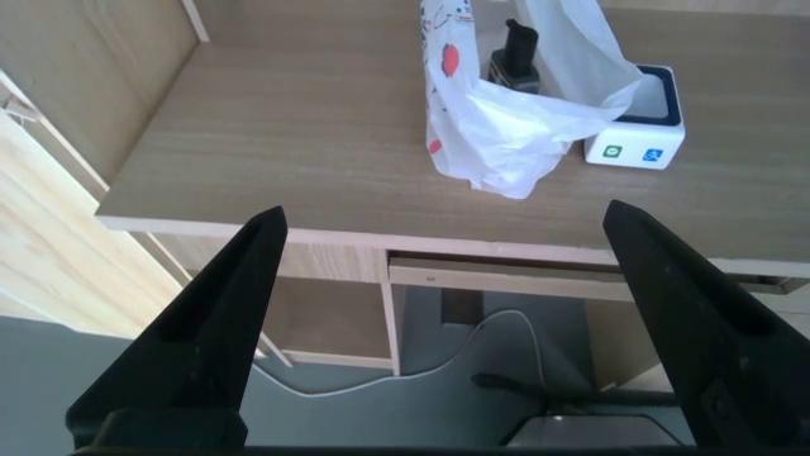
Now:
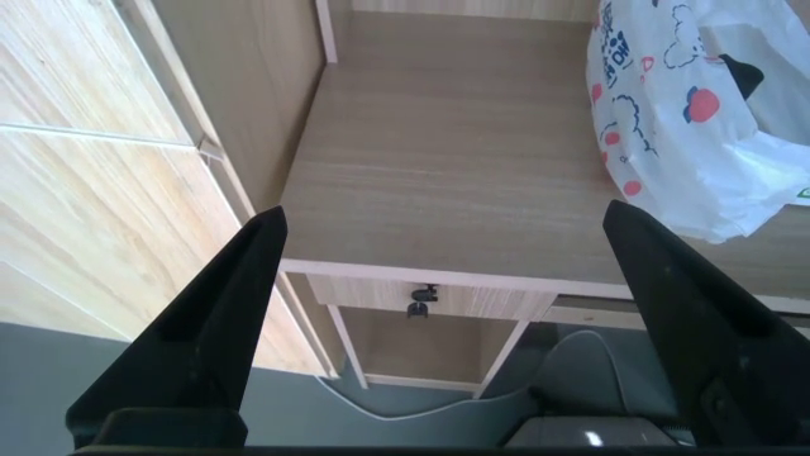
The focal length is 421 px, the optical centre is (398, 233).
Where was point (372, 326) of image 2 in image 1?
[294, 304]
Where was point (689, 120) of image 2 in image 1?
[446, 75]
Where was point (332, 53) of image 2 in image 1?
[202, 32]
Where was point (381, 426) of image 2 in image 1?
[303, 401]
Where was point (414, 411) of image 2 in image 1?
[336, 387]
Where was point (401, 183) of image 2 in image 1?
[239, 148]
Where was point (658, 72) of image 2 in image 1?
[431, 33]
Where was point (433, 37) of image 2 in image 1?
[309, 18]
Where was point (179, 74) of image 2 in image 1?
out of view
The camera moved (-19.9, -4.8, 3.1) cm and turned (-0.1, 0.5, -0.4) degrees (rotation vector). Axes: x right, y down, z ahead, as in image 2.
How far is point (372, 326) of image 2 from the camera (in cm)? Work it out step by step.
Match in image 1: (294, 304)
Lens distortion: small
Without the rotation = (294, 304) rotated by (0.1, -0.5, 0.4) degrees = (290, 303)
Shift in x = 290 − 372 = -82 px
Pixels from centre = 290 − 398 = -108 px
Depth = (focal length × move right − pixels from centre × move ahead) / shift = (421 × (-19.9) − (-108) × 3.1) / (-82) = (-8377.9 − (-334.8)) / (-82) = -8043.1 / (-82) = 98.1 cm
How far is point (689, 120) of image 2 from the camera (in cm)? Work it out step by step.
Match in image 1: (446, 75)
Lens distortion: small
Without the rotation = (446, 75) rotated by (0.1, -0.5, 0.4) degrees = (443, 75)
Shift in x = 443 − 689 = -246 px
Pixels from centre = 443 − 398 = 45 px
Depth = (focal length × move right − pixels from centre × move ahead) / shift = (421 × (-19.9) − 45 × 3.1) / (-246) = (-8377.9 − 139.5) / (-246) = -8517.4 / (-246) = 34.6 cm
